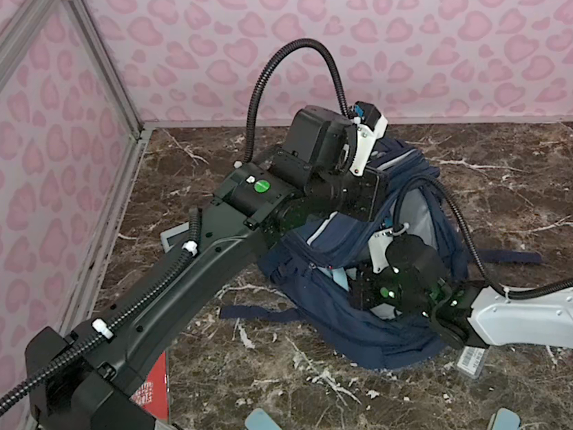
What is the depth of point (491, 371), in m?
0.861
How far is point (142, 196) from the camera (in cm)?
110.4
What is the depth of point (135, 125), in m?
1.246
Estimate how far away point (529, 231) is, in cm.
103.8
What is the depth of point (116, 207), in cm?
112.3
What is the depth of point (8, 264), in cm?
84.4
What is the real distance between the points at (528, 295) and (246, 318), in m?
0.528
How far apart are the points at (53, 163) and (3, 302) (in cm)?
25.8
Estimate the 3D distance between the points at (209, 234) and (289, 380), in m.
0.470
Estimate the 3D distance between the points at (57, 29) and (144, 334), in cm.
77.8
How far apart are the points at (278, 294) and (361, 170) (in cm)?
38.8
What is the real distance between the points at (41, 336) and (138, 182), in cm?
74.1
